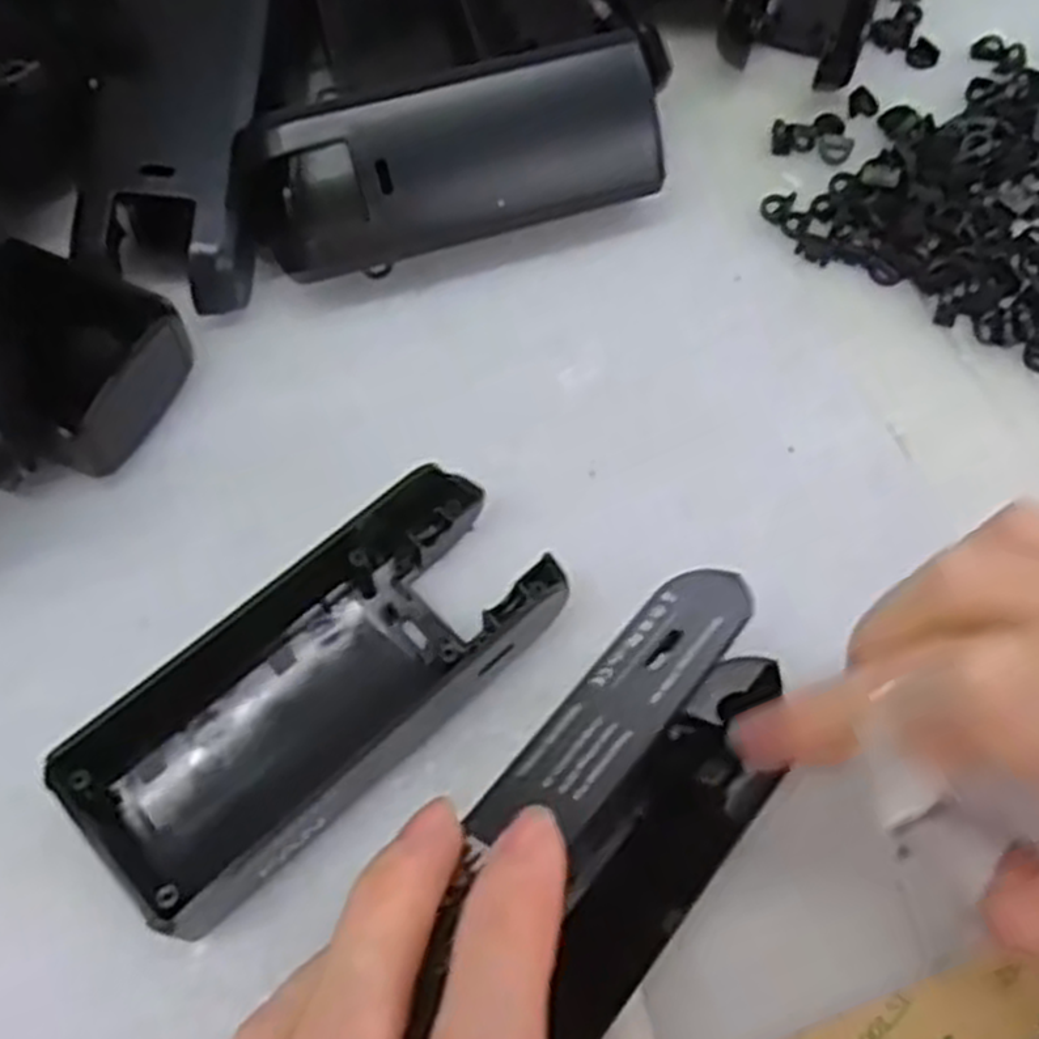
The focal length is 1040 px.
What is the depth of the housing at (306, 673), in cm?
22.8
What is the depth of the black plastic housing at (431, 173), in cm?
28.0
